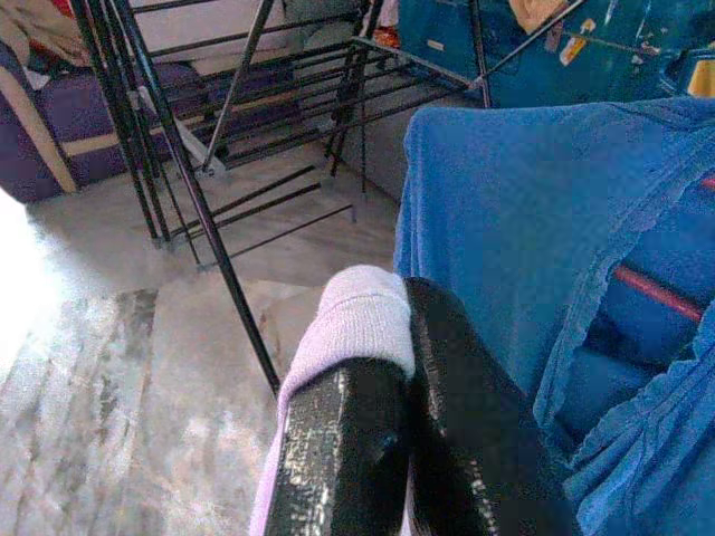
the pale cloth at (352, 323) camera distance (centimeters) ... 7
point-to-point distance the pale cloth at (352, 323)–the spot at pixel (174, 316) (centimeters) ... 106
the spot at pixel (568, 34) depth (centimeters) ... 71
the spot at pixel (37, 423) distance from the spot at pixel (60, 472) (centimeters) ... 13
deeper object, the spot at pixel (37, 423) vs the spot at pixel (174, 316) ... spot at pixel (174, 316)
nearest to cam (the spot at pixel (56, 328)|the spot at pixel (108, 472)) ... spot at pixel (108, 472)
